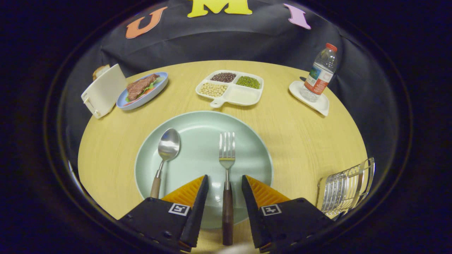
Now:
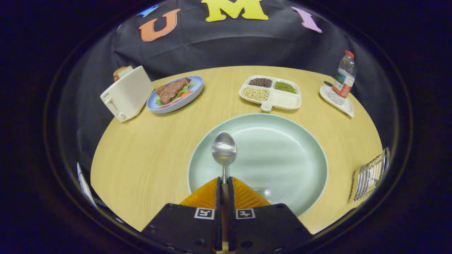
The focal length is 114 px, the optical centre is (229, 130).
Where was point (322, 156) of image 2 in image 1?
[270, 160]
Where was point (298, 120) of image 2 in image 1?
[254, 117]
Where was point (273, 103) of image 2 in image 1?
[227, 98]
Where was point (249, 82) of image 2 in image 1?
[211, 77]
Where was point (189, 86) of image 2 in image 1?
[155, 82]
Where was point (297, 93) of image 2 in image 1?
[259, 88]
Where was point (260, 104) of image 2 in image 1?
[212, 100]
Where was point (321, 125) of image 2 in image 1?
[282, 123]
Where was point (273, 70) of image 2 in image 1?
[246, 64]
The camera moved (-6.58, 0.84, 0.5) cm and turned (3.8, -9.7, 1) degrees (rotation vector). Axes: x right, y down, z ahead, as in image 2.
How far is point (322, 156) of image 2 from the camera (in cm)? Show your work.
Match in image 1: (270, 160)
Lens distortion: too large to triangulate
Depth ~ 12.9 cm
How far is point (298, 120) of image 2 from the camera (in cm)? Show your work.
Match in image 1: (254, 117)
Lens distortion: too large to triangulate
Depth ~ 22.2 cm
